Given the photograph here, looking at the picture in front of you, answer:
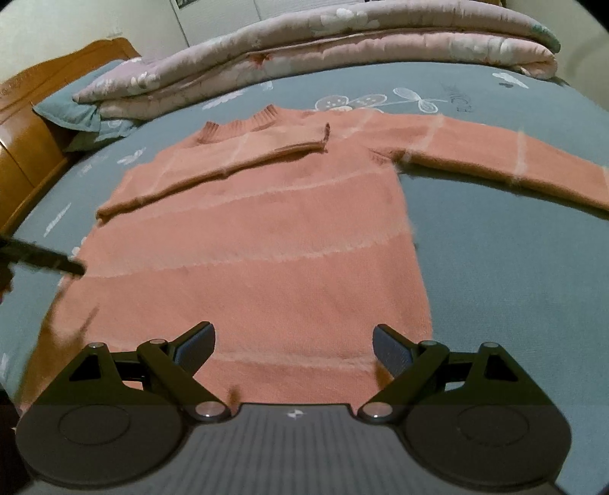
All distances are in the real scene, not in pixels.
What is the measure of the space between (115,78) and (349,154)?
109.4cm

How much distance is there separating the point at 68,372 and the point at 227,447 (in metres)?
0.055

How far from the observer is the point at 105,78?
0.784 m

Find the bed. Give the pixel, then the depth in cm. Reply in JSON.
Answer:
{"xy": [514, 289], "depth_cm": 15.0}

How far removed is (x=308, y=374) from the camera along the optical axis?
15.6 centimetres

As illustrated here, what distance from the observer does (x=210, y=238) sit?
0.262 metres

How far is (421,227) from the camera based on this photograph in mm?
208

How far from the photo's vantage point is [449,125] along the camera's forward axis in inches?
11.12

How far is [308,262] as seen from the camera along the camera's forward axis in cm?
21.1

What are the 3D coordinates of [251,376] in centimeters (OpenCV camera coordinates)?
(-2.9, 7.2, 16.4)

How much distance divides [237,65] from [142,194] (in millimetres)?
591

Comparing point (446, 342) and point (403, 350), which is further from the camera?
point (446, 342)

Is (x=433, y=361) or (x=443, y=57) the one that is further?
(x=443, y=57)

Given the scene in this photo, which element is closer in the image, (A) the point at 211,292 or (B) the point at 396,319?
(B) the point at 396,319

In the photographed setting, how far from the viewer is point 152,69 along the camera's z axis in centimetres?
75.4

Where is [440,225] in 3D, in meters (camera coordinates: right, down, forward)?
(0.114, -0.029, 0.203)

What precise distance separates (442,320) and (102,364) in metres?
0.171

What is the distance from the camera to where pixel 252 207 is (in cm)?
27.5
